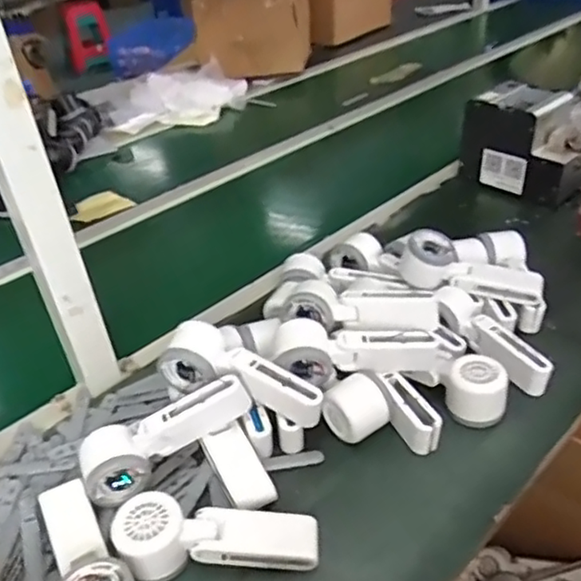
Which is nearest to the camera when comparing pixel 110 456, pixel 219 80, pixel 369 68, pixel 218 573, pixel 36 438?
pixel 218 573

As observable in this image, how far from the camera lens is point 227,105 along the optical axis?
154.0 cm

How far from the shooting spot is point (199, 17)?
1639 mm

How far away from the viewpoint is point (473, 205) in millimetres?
1004

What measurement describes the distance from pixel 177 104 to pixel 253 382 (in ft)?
3.791

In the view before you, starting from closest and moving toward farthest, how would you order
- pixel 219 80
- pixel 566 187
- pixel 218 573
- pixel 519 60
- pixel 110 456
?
pixel 218 573 → pixel 110 456 → pixel 566 187 → pixel 219 80 → pixel 519 60

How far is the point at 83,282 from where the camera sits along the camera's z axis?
62.5 centimetres

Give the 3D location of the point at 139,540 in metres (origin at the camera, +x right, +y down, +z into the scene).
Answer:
(-0.122, 0.202, 0.496)

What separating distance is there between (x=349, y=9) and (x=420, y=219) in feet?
4.302

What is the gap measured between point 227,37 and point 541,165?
39.62 inches

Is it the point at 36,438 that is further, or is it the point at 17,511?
the point at 36,438

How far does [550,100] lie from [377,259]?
1.491 feet

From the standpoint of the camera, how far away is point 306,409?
1.916 feet

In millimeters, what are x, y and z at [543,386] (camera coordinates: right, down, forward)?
(263, 100, 640)

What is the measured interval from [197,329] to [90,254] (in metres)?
2.211

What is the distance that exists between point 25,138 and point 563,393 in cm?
60.1

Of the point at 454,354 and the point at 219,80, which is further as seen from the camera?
the point at 219,80

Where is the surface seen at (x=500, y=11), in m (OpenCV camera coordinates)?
(0.794, -1.054, 2.320)

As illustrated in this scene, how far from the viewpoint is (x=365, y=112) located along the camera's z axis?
5.482ft

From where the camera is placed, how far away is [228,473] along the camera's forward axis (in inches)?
22.43

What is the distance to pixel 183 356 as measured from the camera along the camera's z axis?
0.598 m

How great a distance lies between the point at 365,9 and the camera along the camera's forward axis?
2022 mm

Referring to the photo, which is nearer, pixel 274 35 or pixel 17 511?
pixel 17 511
